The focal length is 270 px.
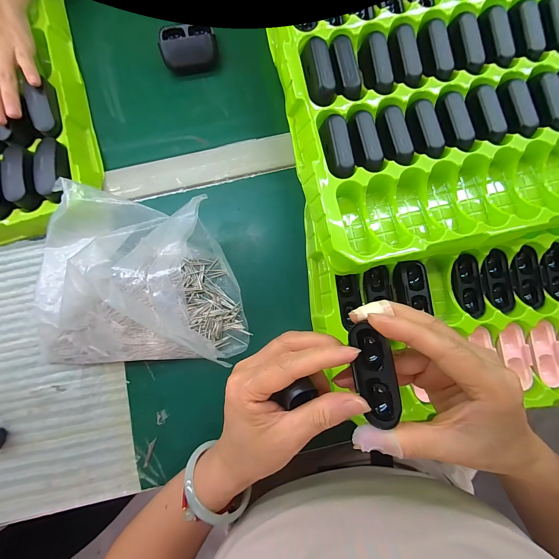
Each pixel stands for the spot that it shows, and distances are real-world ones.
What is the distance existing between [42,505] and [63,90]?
0.428 m

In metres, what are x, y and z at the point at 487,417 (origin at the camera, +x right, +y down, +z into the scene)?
(0.117, 0.078, 0.154)

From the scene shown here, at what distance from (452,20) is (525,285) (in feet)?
0.911

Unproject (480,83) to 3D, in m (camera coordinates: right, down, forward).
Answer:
(0.195, -0.190, 0.266)

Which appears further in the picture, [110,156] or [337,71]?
[110,156]

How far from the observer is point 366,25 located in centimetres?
26.8

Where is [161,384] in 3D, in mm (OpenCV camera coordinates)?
(-122, 108, 283)

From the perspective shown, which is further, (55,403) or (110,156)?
(110,156)

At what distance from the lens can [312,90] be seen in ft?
0.866

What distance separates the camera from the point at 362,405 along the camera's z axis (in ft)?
0.533

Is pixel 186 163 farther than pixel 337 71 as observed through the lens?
Yes

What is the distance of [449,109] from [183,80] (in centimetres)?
30.1

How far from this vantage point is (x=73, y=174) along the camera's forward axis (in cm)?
28.3

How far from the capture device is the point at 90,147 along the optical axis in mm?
311

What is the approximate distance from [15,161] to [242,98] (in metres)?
0.246

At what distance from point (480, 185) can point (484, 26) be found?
160 millimetres

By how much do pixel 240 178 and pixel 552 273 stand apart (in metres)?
0.342

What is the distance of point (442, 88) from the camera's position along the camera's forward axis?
266mm

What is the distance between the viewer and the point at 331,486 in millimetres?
239

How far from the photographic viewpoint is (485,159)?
26.4 centimetres

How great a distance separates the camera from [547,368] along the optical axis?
27.2cm

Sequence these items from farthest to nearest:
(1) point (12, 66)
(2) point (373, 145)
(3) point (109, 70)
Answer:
(3) point (109, 70) > (1) point (12, 66) > (2) point (373, 145)

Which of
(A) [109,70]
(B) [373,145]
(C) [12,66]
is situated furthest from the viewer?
(A) [109,70]
